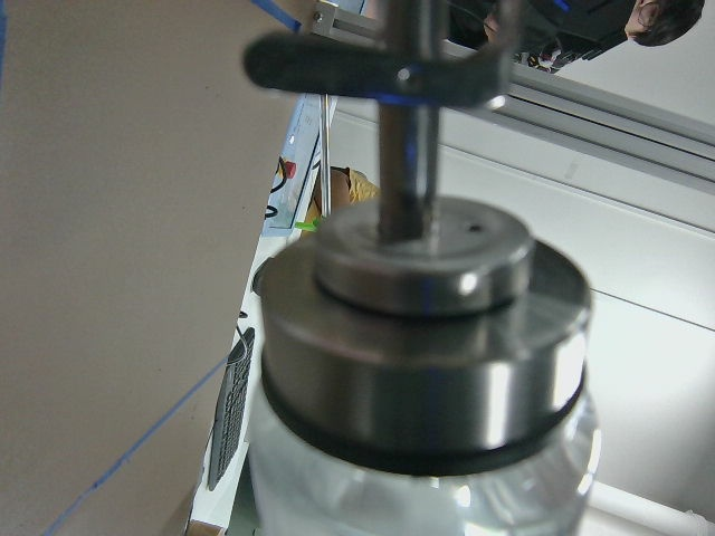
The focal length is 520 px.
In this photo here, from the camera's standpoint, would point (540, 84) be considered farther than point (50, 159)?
Yes

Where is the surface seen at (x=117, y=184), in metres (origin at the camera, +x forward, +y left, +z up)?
(0.311, 0.145, 0.049)

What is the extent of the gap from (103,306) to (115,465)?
184 mm

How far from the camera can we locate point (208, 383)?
2.082 feet

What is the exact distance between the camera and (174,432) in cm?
57.5

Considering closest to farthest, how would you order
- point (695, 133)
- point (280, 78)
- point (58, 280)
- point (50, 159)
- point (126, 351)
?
point (280, 78)
point (50, 159)
point (58, 280)
point (126, 351)
point (695, 133)

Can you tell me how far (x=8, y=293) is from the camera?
25.2 centimetres

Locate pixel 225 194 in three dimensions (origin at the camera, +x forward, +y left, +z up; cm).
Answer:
(47.9, 12.4, 6.6)

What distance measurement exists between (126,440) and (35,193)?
11.11 inches

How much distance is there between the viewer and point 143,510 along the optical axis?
0.561 metres

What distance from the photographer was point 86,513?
16.62 inches

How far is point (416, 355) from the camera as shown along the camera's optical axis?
8.18 inches

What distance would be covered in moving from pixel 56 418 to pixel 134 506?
0.823ft

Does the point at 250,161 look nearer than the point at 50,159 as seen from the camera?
No

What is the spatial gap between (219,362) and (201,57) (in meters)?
0.402

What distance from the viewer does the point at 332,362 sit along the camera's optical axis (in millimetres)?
215

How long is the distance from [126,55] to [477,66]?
0.196 m

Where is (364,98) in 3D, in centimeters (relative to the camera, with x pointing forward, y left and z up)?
(17.3, -0.2, 5.6)

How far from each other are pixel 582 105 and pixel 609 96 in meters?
0.027

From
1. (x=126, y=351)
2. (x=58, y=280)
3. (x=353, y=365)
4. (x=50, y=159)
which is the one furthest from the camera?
(x=126, y=351)

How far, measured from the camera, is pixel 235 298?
62.1 cm

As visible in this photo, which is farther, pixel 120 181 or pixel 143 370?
pixel 143 370

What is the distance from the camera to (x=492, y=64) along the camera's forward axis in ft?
0.628
